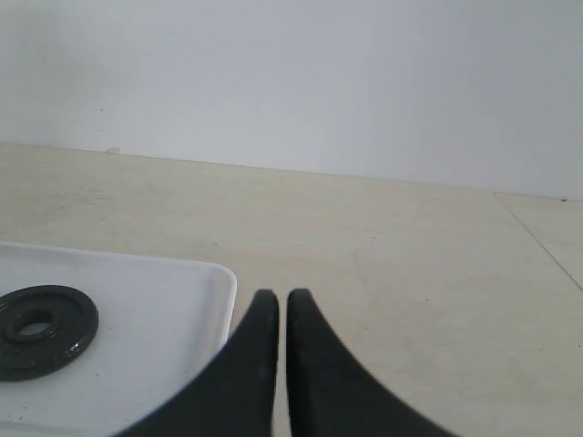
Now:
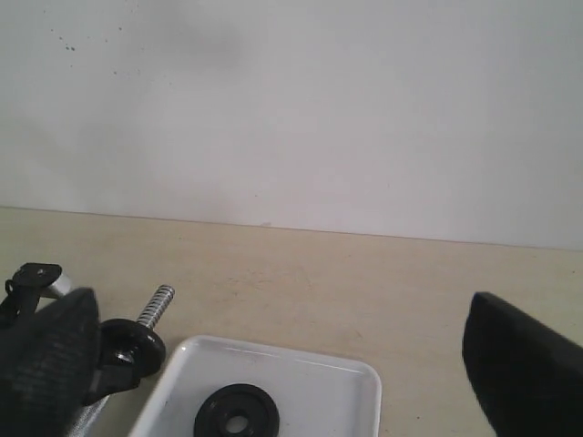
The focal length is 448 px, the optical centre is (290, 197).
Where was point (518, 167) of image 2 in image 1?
[387, 86]
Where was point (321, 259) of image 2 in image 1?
[177, 182]
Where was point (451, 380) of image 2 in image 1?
[316, 279]
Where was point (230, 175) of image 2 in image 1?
[67, 79]
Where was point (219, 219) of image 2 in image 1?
[51, 142]
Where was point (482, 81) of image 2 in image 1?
out of view
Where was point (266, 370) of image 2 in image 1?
[89, 275]
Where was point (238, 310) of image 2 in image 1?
[61, 223]
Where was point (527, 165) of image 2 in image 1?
[395, 84]
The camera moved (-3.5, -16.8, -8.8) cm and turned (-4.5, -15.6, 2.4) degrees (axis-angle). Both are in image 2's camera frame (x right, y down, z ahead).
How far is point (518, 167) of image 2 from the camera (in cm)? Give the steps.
In image 1: (387, 86)
Lens distortion: small
Corrected for the turn = (387, 86) rotated by (4.5, 15.6, -2.4) degrees = (524, 26)
Disparity in y = 26 - 167 = -141 px
Pixels from centre = 26 - 197 = -171 px
Depth = (focal length * move down - pixels from centre * move ahead) / disparity = (448 * (-16.8) - (-171) * (-8.8)) / (-141) = (-7526.4 - 1504.8) / (-141) = -9031.2 / (-141) = 64.1 cm
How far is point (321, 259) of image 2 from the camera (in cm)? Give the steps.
In image 1: (177, 182)
Lens distortion: small
Corrected for the turn = (177, 182) rotated by (4.5, 15.6, -2.4) degrees = (300, 150)
Disparity in y = 150 - 259 = -109 px
Pixels from centre = 150 - 197 = -47 px
Depth = (focal length * move down - pixels from centre * move ahead) / disparity = (448 * (-16.8) - (-47) * (-8.8)) / (-109) = (-7526.4 - 413.6) / (-109) = -7940 / (-109) = 72.8 cm
